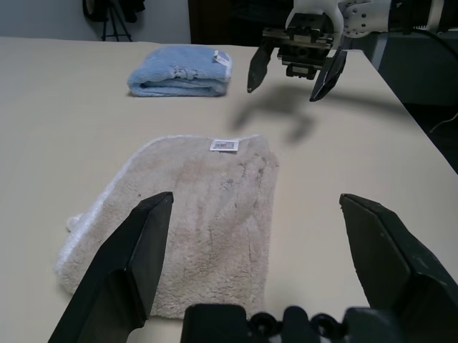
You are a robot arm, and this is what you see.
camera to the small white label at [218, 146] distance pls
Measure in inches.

about 10.2 in

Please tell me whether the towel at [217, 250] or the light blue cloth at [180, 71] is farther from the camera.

the light blue cloth

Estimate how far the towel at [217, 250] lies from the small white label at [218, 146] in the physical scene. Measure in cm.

about 10.8 cm

